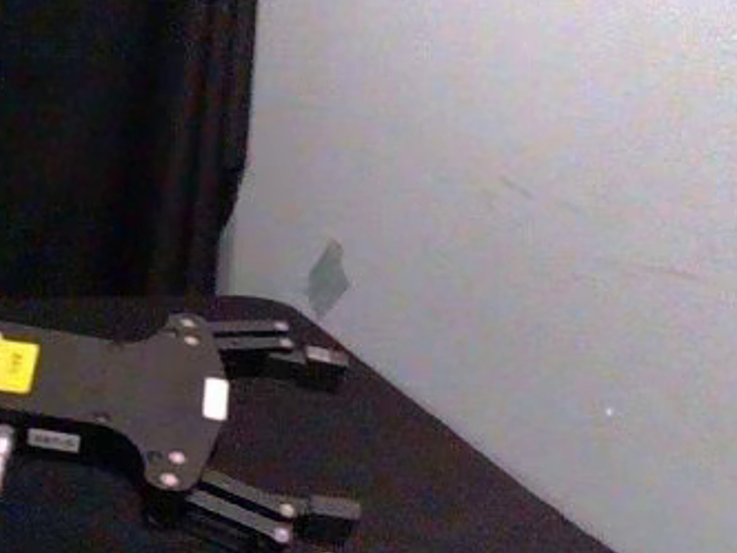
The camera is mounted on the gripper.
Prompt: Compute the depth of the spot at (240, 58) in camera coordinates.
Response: approx. 35.8 inches

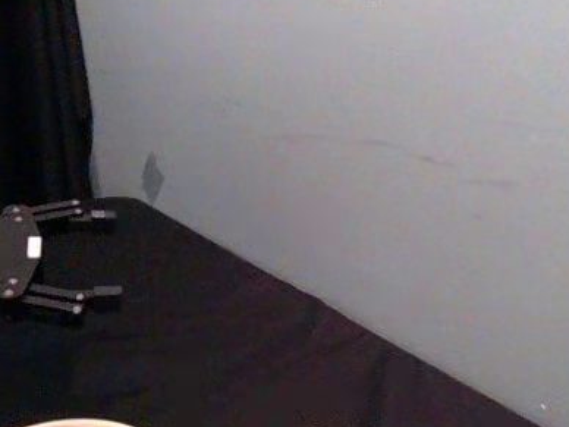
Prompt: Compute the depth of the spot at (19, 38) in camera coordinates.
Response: approx. 36.5 inches

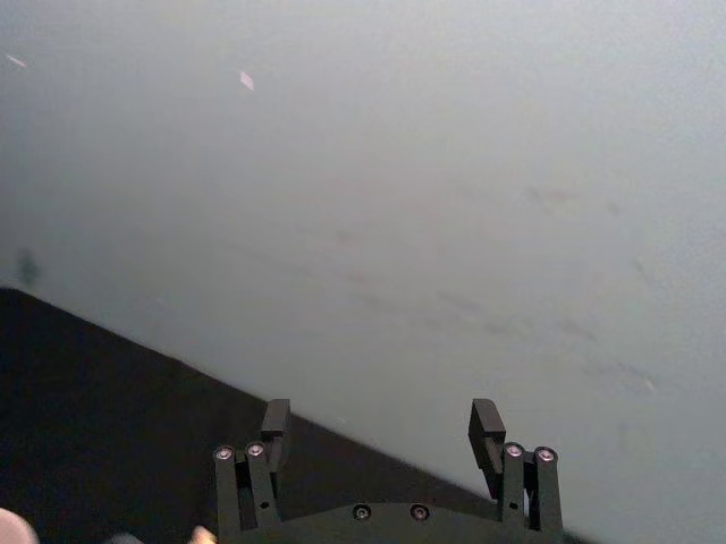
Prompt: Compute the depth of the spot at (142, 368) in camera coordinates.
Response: approx. 22.5 inches

